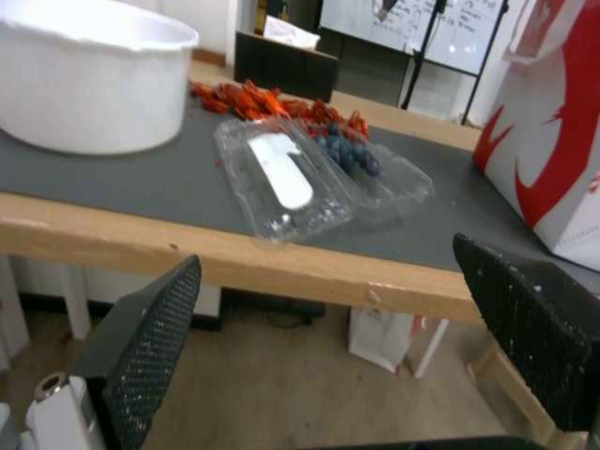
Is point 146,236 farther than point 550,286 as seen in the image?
Yes

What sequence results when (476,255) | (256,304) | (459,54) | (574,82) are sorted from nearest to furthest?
(476,255)
(574,82)
(256,304)
(459,54)

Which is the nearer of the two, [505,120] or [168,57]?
[168,57]

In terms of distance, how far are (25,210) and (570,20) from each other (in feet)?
2.050

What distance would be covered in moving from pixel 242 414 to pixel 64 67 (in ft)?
3.042

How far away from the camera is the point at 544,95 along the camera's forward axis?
0.432 m

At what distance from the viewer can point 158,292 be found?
90 millimetres

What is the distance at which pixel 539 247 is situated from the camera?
1.286 feet

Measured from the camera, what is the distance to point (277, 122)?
1.351 feet

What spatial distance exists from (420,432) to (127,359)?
123.4cm

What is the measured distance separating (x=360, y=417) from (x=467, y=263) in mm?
1096

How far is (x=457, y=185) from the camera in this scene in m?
0.498

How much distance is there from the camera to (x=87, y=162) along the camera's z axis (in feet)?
0.990

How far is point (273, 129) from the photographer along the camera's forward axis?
39.0cm

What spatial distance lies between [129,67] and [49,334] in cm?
110.2

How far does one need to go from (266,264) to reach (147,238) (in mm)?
97

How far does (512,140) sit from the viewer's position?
0.491 metres

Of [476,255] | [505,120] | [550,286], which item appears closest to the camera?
[550,286]

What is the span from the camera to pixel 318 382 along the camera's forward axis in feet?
3.721

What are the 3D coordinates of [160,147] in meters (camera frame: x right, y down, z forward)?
(-0.166, -0.072, 0.362)

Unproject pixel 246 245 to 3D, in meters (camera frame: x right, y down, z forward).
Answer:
(-0.046, 0.012, 0.267)

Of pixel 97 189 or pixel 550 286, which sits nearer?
pixel 550 286

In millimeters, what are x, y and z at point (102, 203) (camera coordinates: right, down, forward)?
(-170, -16, 261)
